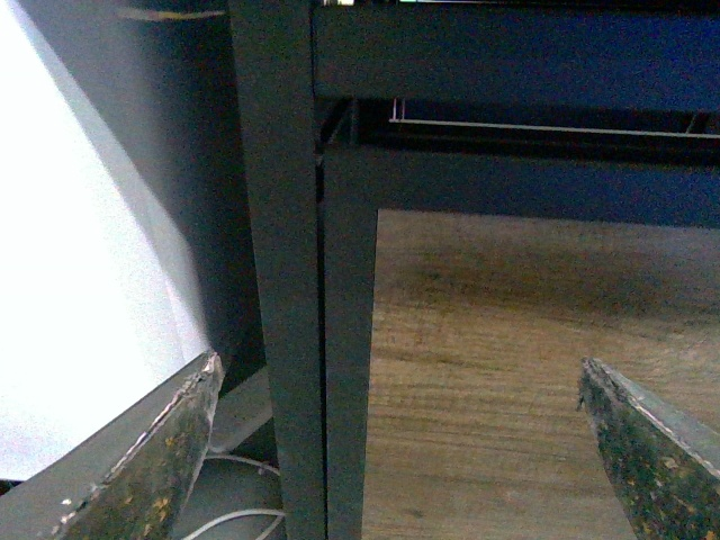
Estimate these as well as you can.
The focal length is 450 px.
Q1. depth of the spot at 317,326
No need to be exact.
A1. 0.28 metres

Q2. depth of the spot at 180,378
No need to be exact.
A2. 0.09 metres

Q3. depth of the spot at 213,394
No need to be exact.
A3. 0.10 metres

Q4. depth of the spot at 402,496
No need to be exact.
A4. 0.39 metres

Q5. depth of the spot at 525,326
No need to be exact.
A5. 0.28 metres

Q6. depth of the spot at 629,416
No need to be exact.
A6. 0.08 metres

